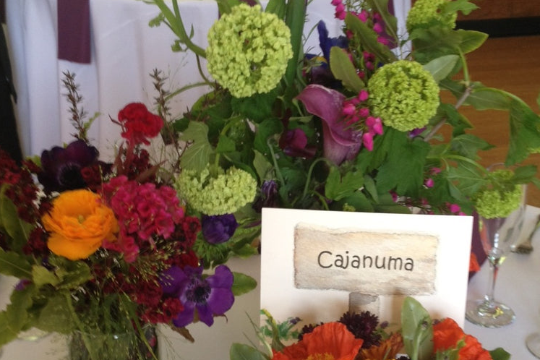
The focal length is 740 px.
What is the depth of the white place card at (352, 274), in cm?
64.7
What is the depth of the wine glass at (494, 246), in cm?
100.0
